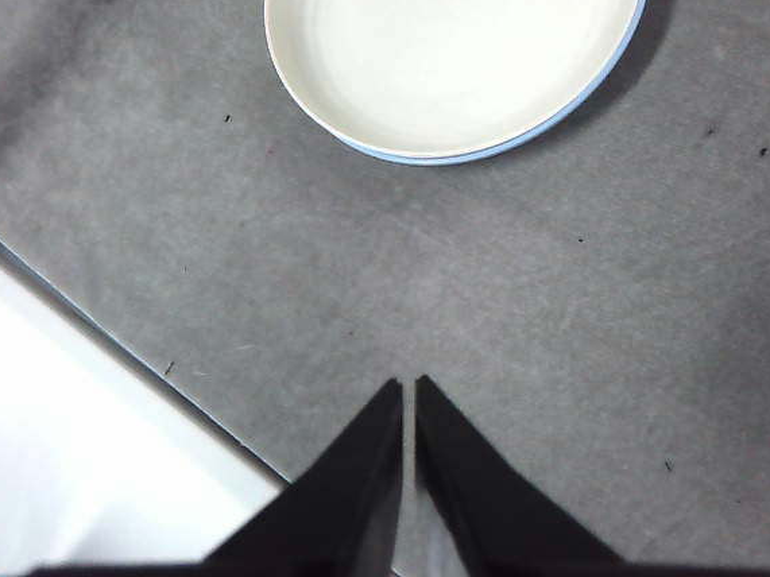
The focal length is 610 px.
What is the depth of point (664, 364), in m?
0.270
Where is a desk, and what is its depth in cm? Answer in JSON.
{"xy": [611, 336], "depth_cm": 28.0}
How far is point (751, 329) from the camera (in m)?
0.262
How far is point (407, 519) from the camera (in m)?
0.289
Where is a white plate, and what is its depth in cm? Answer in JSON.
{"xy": [449, 31], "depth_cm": 34.5}
